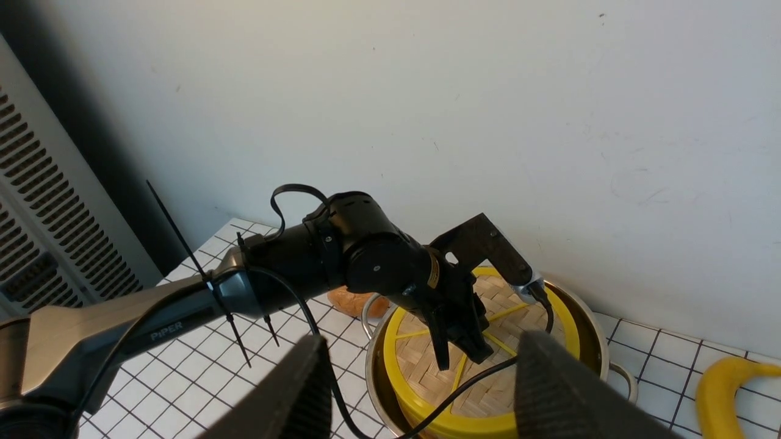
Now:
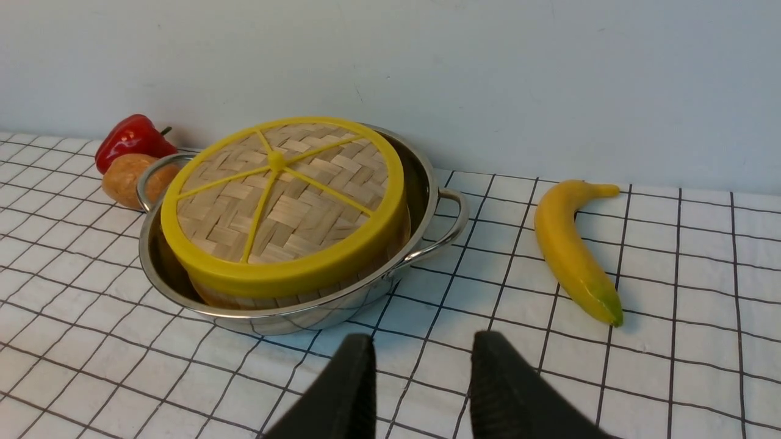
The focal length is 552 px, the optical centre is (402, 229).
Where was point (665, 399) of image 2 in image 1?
out of view
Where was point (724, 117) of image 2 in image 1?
out of view
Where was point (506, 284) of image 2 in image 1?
out of view
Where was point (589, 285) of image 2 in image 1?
out of view
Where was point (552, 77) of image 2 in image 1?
[725, 269]
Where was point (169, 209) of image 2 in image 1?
[389, 347]
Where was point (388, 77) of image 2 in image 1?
[569, 241]
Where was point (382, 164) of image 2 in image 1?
[561, 332]
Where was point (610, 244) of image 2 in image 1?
[767, 428]
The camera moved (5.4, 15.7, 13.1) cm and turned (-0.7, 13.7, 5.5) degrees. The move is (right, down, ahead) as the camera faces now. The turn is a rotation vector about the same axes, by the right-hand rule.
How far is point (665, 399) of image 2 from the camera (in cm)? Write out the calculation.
Same point in image 1: out of view, so can't triangulate
Estimated depth ≈ 41.2 cm
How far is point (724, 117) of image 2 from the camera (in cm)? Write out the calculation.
Same point in image 1: out of view, so can't triangulate
Estimated depth ≈ 51.7 cm
